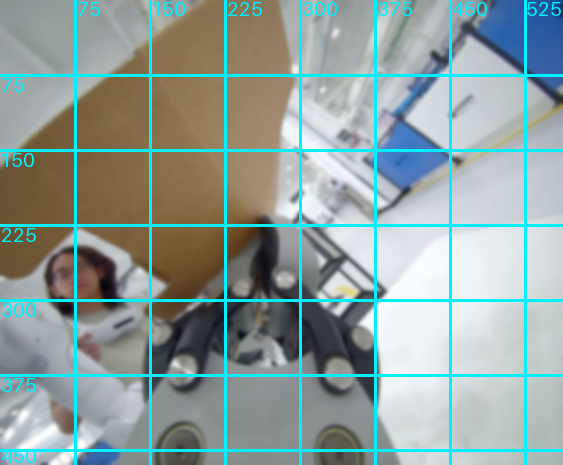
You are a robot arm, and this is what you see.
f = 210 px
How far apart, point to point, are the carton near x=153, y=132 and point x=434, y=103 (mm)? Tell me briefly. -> Roughly 3424 mm in a straight line.
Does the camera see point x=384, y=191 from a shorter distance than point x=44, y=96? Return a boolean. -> false
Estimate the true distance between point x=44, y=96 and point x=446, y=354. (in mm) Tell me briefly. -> About 3895 mm.
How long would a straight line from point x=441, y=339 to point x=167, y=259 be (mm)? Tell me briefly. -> About 422 mm apart.
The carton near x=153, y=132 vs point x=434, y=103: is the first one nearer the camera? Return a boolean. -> true
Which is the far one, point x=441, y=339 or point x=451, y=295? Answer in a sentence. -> I think point x=451, y=295.
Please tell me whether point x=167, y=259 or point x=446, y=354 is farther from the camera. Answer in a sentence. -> Point x=446, y=354 is more distant.
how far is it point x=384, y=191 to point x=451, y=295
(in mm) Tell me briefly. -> About 3484 mm.
